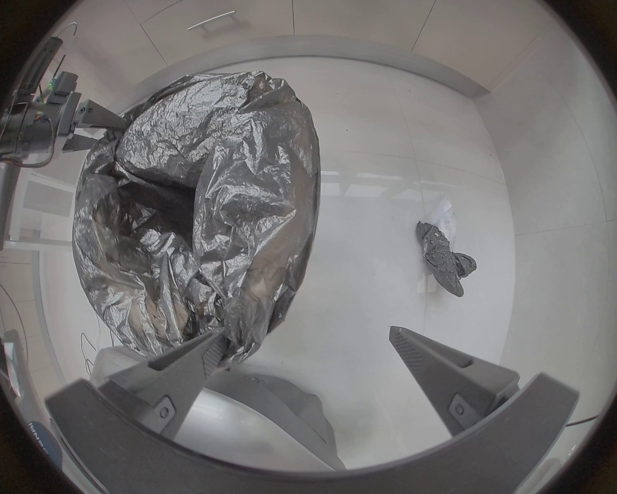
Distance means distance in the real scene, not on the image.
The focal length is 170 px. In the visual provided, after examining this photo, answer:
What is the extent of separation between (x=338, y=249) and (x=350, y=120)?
0.340 metres

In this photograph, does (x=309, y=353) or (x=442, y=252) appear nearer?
(x=442, y=252)

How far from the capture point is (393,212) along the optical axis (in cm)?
35.8

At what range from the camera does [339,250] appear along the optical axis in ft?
1.159

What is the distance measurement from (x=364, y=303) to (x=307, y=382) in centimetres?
23.8

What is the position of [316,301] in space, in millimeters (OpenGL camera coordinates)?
(16, -117, -347)

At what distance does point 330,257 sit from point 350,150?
26.2cm

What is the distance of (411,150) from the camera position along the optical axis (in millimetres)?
367

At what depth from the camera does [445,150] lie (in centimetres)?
37.0

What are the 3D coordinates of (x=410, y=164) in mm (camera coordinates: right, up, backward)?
(264, 214, -365)

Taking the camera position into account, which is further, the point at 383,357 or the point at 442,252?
the point at 383,357

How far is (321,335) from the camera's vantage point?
1.123 feet

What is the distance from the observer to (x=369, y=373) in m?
0.336

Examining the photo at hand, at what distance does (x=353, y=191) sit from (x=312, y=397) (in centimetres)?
46.5

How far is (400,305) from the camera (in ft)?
1.142

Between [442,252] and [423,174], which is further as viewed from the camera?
[423,174]

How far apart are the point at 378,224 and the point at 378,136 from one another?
0.778 feet

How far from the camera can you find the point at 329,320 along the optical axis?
34.4 cm

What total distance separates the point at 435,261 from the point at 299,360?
0.368 metres

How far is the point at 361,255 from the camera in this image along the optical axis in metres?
0.353

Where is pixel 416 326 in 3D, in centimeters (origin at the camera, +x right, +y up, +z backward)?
(26.8, -19.6, -34.6)
